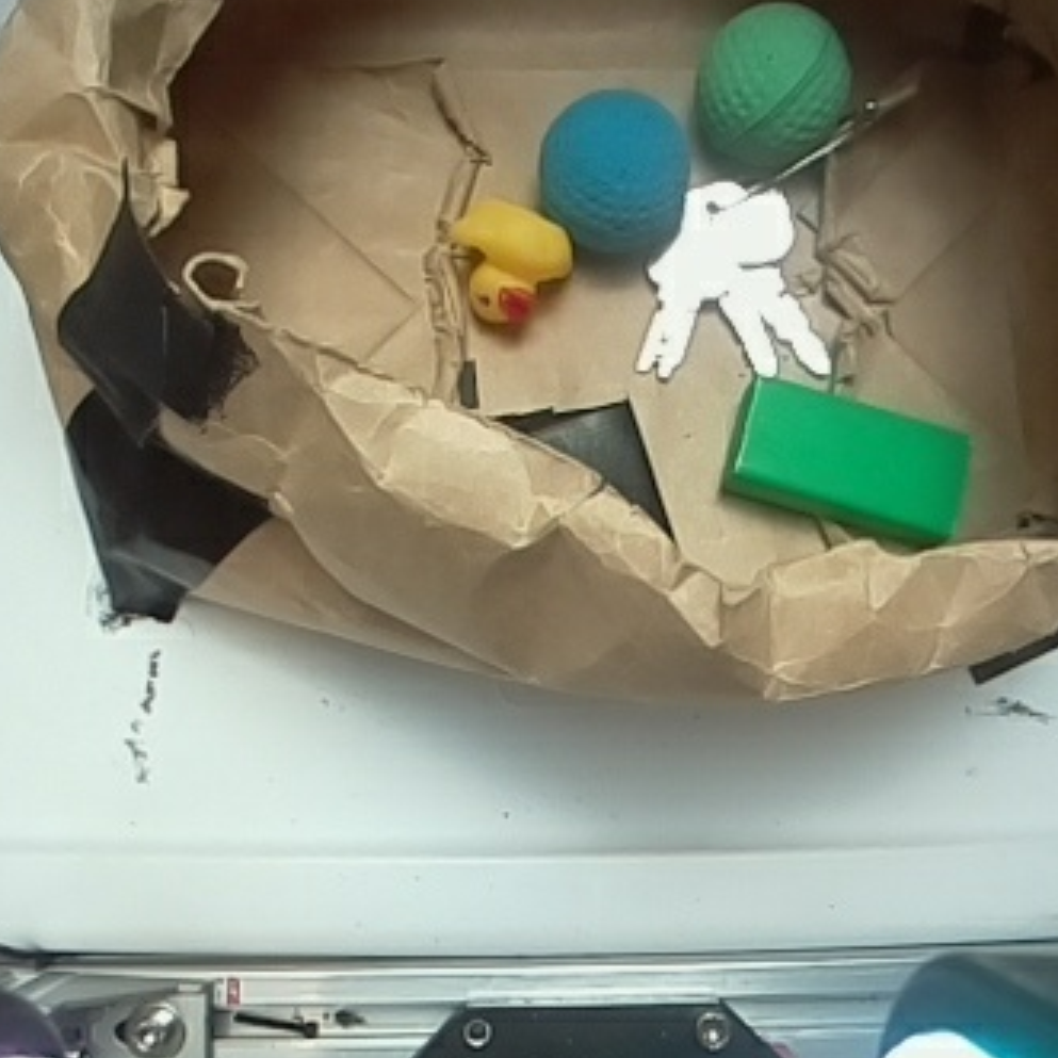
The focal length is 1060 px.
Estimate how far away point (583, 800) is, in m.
0.288
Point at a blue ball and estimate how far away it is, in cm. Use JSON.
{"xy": [612, 161], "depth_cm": 27.4}
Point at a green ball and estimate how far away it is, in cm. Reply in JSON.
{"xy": [775, 71], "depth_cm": 27.0}
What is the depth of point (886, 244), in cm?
28.9
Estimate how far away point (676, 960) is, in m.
0.287
